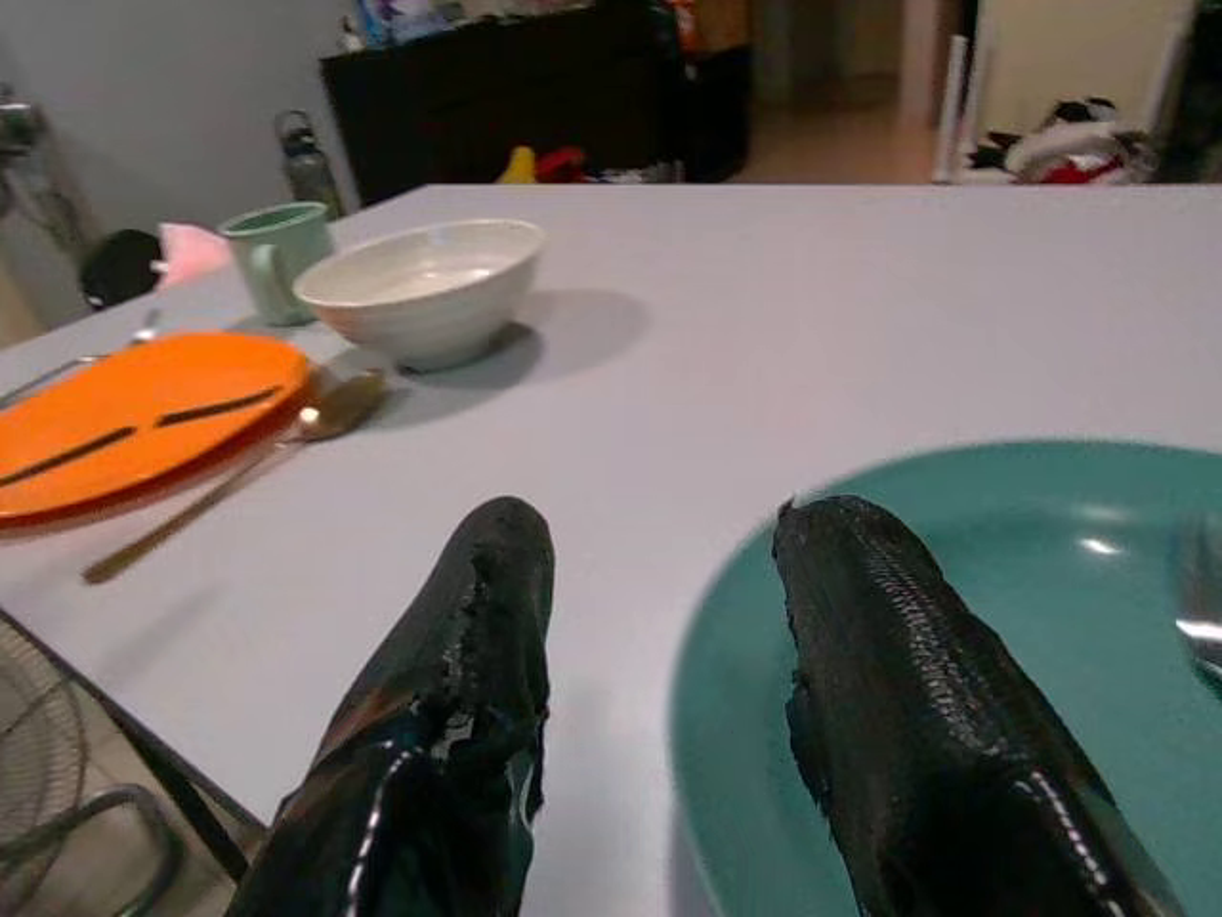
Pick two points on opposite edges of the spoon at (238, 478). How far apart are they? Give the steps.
True span: about 17.8 cm
Opposite edges: (87, 579), (384, 381)
Span in pixels = sqrt((384 - 87)^2 + (579 - 381)^2) = 357 px
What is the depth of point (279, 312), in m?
0.603
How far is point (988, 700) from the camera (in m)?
0.061
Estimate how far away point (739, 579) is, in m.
0.228
